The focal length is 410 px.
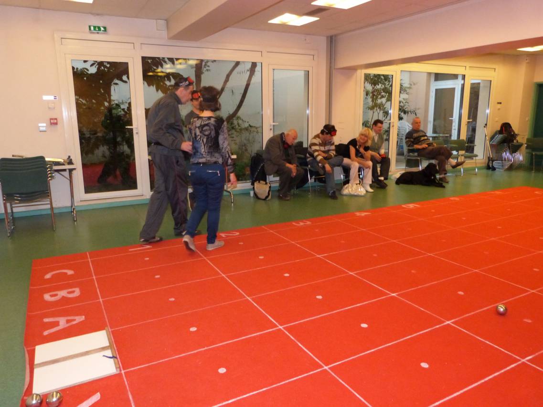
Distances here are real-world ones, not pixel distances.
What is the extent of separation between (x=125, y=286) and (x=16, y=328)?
82 cm

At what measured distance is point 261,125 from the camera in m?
7.78

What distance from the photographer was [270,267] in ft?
12.5

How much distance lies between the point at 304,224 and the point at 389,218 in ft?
3.94

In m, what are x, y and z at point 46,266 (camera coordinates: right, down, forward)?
(-2.12, 0.59, 3.91)

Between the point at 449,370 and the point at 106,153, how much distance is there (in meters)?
5.83

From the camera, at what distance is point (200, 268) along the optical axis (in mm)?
3781

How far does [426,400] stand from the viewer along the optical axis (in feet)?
6.71

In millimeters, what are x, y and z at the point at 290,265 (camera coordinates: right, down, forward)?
(177, 577, 3854)

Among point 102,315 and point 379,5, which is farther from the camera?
point 379,5

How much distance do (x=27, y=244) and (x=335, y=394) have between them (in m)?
4.01

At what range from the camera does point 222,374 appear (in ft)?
7.41

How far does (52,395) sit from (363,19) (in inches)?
258

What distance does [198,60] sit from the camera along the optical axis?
6.96 metres

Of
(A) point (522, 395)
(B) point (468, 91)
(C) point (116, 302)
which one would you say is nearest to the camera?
(A) point (522, 395)

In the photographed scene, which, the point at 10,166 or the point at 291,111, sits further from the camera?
the point at 291,111

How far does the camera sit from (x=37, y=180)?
5090mm

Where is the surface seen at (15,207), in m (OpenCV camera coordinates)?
(-3.30, 0.05, 5.35)

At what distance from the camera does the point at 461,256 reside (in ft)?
13.4

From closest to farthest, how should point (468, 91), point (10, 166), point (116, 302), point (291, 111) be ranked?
point (116, 302) < point (10, 166) < point (291, 111) < point (468, 91)

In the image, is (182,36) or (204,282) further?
(182,36)

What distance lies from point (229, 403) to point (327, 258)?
7.15 ft

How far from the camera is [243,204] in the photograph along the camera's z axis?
6.61m
